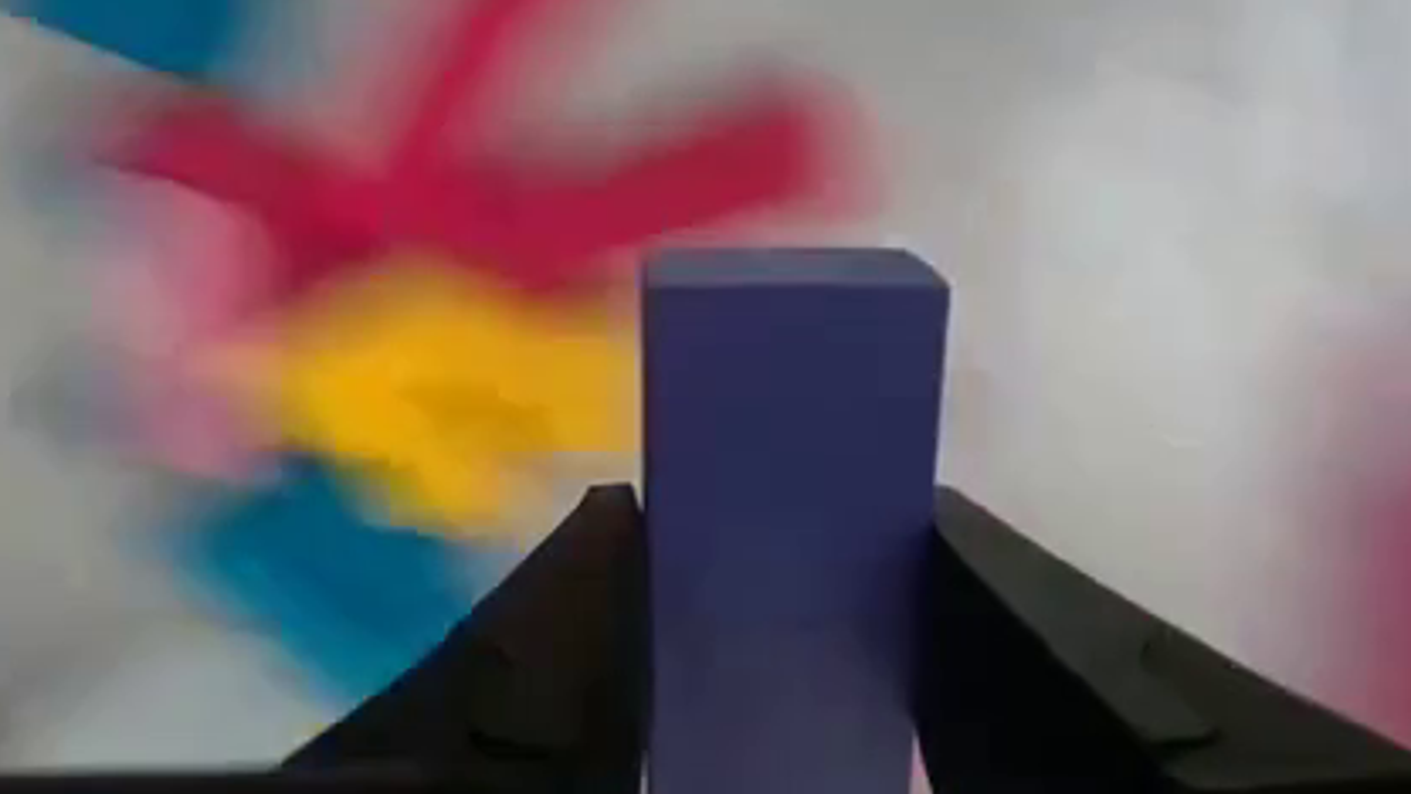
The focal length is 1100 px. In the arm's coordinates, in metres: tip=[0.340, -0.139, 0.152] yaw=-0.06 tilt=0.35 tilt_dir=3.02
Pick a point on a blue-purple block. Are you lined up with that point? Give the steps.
Blue-purple block: pixel (791, 561)
Spot straight below the gripper: (765, 546)
Offset right in the picture ≈ 0.006 m
Offset up in the picture ≈ 0.006 m
Picture right, in the arm's axes = (cos(yaw), sin(yaw)) = (cos(-0.06), sin(-0.06)) = (0.998, -0.060)
Picture up, in the arm's axes = (-sin(yaw), cos(yaw)) = (0.060, 0.998)
Move = offset right · picture right + offset up · picture up = 0.006 · (0.998, -0.060) + 0.006 · (0.060, 0.998) = (0.006, 0.006) m
New position = tip + move = (0.340, -0.139) + (0.006, 0.006) = (0.346, -0.133) m
Distance to move = √(0.006² + 0.006²) = 0.008 m
Lined up (within 0.02 m)? 0.008 < 0.02, so yes
